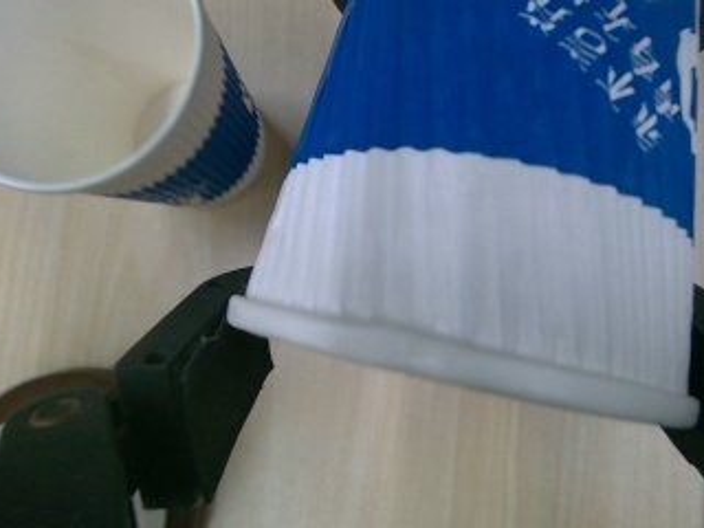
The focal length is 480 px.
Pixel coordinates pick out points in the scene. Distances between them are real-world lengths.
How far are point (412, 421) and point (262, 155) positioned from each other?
0.438 ft

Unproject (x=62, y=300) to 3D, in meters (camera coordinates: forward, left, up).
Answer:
(0.226, 0.129, -0.016)

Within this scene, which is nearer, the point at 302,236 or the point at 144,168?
the point at 302,236

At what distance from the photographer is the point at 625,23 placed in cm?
6.3

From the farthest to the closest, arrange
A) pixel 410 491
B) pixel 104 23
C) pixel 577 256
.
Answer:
pixel 410 491 → pixel 104 23 → pixel 577 256

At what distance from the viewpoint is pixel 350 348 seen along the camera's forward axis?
0.053 metres

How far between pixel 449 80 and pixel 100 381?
20.7cm

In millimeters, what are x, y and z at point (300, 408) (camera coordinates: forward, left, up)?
(211, 22, -63)

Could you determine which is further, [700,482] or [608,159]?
[700,482]

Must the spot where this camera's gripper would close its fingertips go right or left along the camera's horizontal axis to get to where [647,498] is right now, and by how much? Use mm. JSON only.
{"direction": "right", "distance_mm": 106}

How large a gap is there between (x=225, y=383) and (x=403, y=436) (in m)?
0.143

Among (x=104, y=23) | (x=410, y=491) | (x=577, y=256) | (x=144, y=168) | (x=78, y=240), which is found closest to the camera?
(x=577, y=256)

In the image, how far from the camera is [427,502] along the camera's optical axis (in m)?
0.203

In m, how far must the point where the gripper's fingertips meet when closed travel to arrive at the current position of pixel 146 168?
0.088

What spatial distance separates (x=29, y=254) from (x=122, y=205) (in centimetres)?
4.7

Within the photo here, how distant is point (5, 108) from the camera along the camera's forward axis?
0.158m

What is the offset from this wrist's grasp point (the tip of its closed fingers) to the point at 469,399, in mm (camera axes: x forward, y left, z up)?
(90, -31, -51)

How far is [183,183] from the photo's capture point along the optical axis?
0.166 m

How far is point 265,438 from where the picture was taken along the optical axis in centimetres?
21.2

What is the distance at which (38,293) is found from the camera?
0.744ft

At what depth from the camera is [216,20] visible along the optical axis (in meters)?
0.225

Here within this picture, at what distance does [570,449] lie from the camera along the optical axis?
0.197 m

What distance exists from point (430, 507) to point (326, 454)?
50 millimetres

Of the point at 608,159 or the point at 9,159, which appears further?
the point at 9,159

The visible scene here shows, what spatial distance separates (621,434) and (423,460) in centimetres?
8.6

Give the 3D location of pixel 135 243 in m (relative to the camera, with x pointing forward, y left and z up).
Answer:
(0.223, 0.096, 0.009)

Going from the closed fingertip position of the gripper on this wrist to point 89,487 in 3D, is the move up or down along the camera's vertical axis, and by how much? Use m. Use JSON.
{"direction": "down", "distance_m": 0.016}
